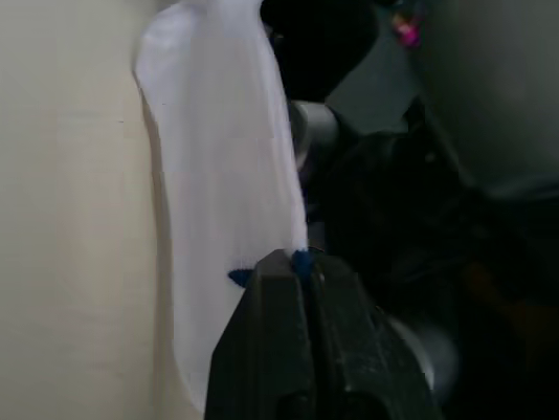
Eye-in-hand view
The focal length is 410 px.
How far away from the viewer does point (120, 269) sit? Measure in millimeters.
Point (120, 269) sits about 160 mm away.
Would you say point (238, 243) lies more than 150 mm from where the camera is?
no
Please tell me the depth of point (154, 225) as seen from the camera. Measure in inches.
It's 6.9 in away.
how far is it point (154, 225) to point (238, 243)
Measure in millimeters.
That's roughly 77 mm.
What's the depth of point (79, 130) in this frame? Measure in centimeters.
Approximately 19.0 cm.
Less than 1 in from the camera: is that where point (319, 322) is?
no
